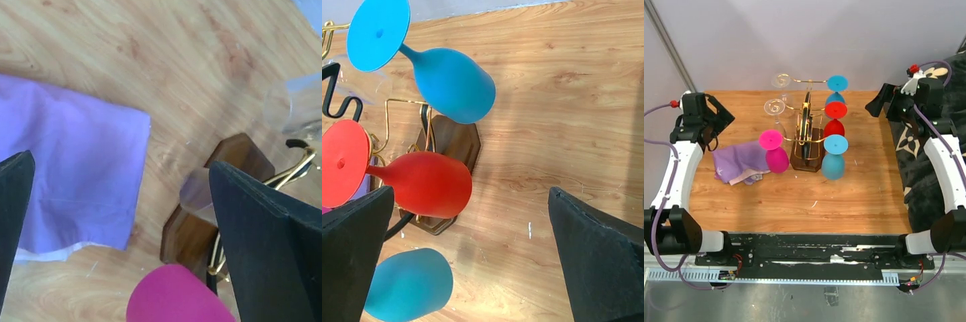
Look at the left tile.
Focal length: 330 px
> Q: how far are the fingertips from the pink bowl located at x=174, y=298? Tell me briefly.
Approximately 179 mm.
